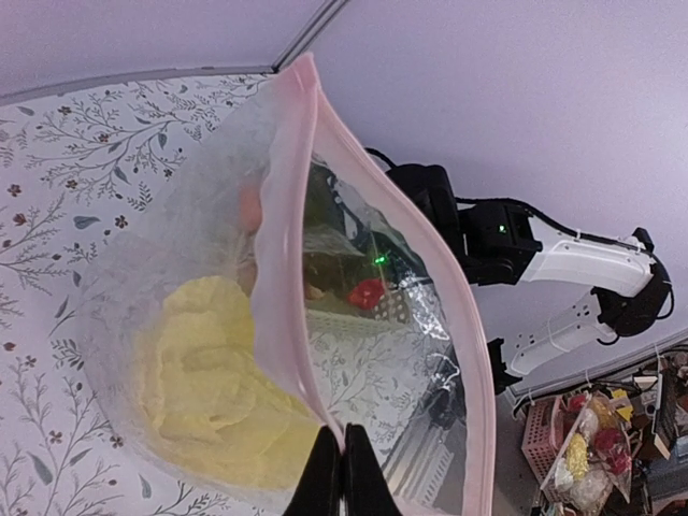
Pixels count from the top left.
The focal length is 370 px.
Query: If I'm looking through this camera, how far away is the point at (587, 324)? Use cm. Return JSON.
Result: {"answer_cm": 43.7}
Query: how far is the point at (126, 357) from the point at (527, 446) in real life
Use cm. Return JSON.
Result: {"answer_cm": 86.5}
Query: How far is the point at (427, 47) beyond the point at (639, 167) as seen from the camera? Use cm. Return JSON.
Result: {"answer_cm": 12.7}
